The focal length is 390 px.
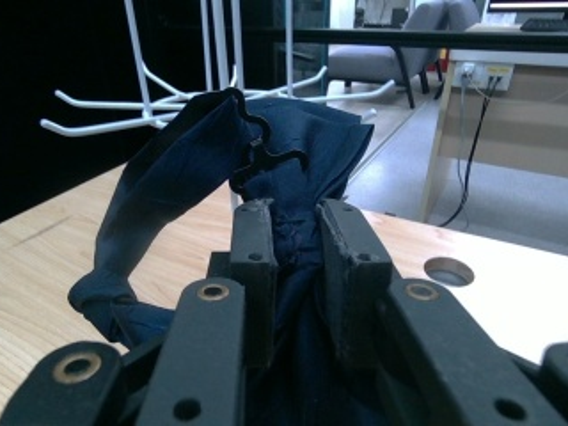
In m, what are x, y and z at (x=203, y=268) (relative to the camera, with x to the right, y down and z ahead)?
(-0.090, 0.062, 0.423)

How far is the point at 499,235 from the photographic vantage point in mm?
1621

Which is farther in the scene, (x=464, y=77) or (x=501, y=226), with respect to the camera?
(x=501, y=226)

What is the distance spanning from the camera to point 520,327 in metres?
0.35

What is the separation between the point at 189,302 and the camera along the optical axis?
6.6cm

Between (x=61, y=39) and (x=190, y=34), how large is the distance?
0.46m

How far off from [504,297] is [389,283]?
0.37 meters

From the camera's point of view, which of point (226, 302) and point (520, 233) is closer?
point (226, 302)

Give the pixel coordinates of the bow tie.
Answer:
(260, 169)

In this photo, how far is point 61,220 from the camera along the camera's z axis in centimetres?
51.4

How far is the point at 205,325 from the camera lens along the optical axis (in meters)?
0.06

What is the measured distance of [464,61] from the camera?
50.13 inches

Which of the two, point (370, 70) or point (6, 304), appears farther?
point (370, 70)

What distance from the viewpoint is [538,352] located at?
0.33m

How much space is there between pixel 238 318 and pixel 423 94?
12.287 ft

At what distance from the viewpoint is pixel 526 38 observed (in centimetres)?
88.8

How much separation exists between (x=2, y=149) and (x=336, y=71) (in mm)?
2589

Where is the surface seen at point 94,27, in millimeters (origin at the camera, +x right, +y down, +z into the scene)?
(-602, -590, 1187)
